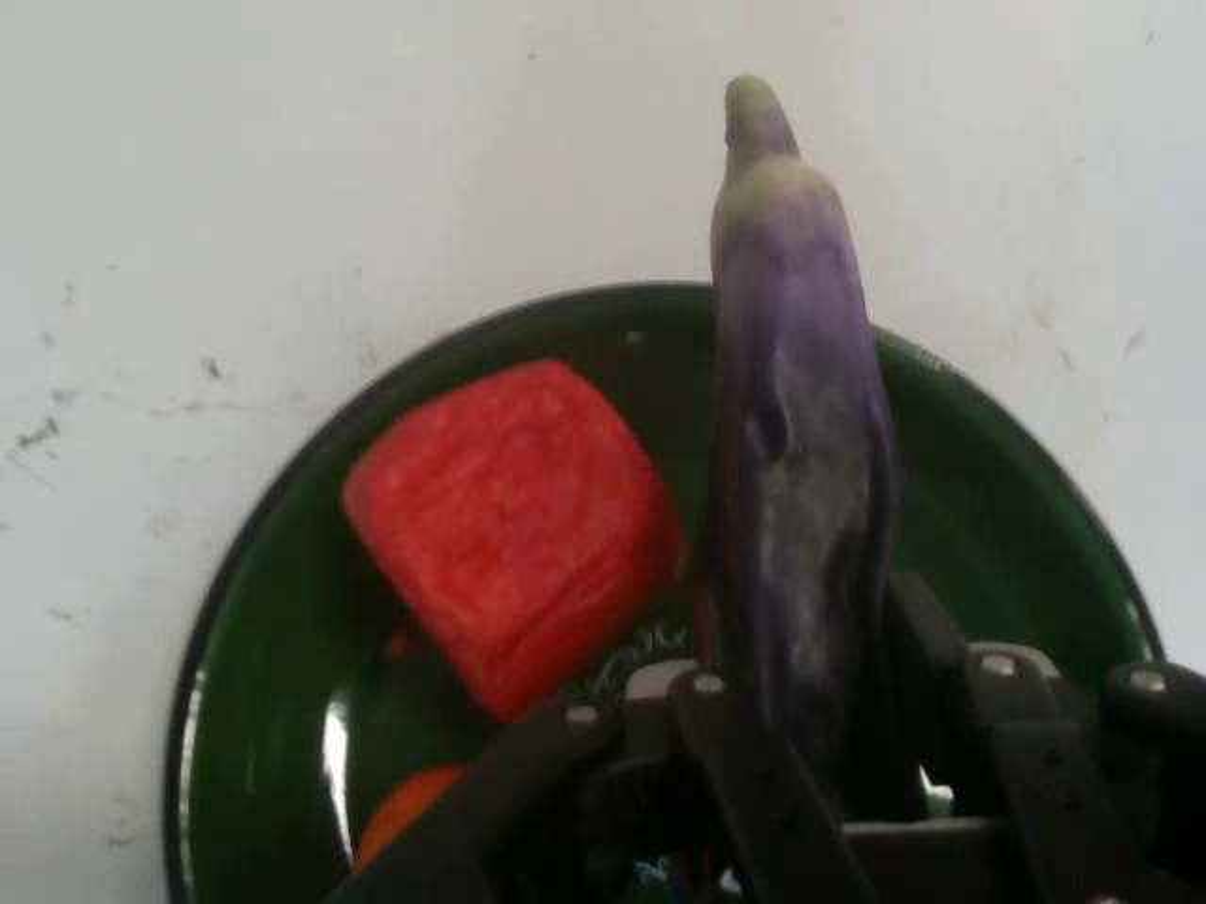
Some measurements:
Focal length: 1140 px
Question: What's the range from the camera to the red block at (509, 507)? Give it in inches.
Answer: 9.2 in

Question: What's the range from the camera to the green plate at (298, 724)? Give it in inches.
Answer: 10.6 in

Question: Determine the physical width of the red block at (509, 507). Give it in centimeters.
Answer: 5.7 cm

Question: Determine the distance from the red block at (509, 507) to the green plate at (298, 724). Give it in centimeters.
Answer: 8.2 cm

